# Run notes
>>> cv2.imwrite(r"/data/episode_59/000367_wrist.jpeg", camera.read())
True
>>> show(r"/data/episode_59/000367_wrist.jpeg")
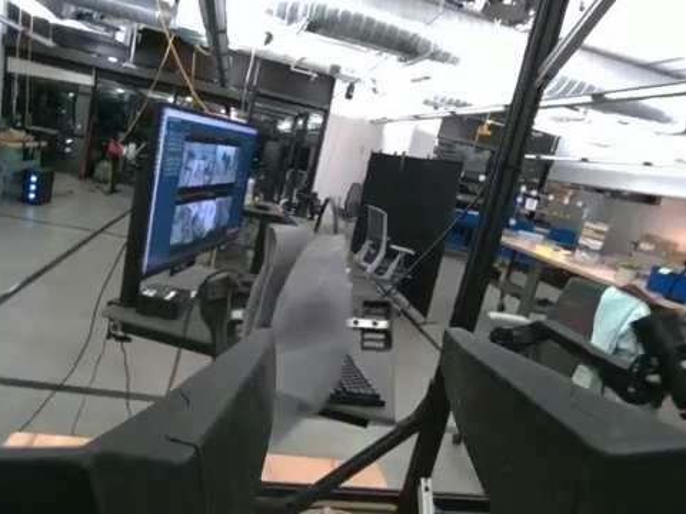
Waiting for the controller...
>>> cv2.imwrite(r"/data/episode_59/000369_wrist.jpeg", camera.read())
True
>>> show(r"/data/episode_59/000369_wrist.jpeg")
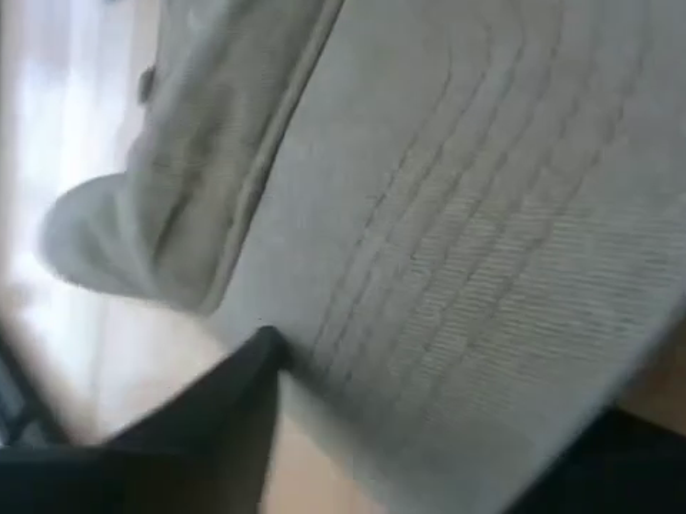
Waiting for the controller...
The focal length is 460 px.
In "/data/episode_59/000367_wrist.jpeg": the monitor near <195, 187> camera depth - 131 centimetres
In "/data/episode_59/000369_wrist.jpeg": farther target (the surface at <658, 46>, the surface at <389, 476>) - The surface at <389, 476>
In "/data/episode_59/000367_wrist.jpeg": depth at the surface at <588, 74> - 474 centimetres
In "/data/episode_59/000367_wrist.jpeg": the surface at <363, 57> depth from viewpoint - 582 centimetres
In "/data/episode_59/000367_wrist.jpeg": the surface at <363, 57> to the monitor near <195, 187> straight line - 511 centimetres
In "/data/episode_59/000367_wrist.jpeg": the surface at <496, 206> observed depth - 76 centimetres
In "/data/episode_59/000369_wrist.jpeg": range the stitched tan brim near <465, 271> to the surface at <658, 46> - 4 centimetres
